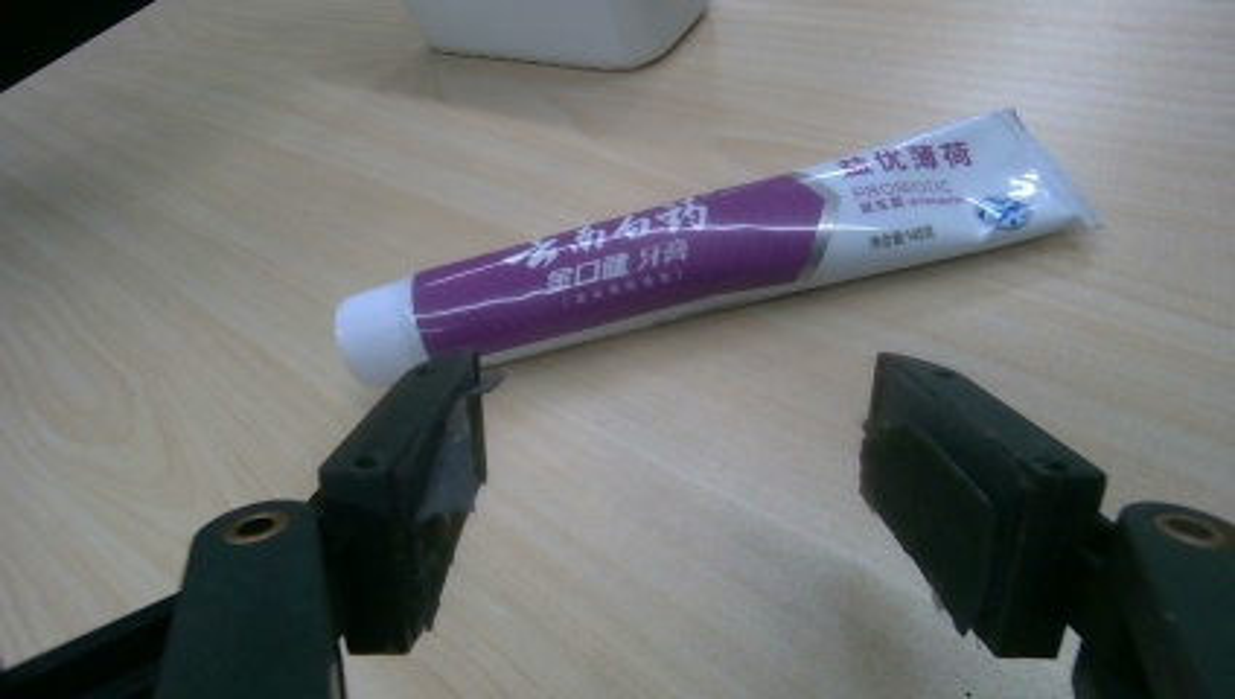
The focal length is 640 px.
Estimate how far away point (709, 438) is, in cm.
15.7
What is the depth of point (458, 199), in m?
0.24
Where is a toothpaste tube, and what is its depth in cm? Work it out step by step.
Pixel: (712, 249)
Edges: (337, 332), (1058, 165)
Span in the image = √((1058 − 337)² + (332 − 165)²) = 740 px
Physical span ≈ 19.6 cm
Depth = focal length × physical span ÷ span in the image = 640 × 19.6 ÷ 740 = 17.0 cm
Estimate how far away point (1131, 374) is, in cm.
14.1
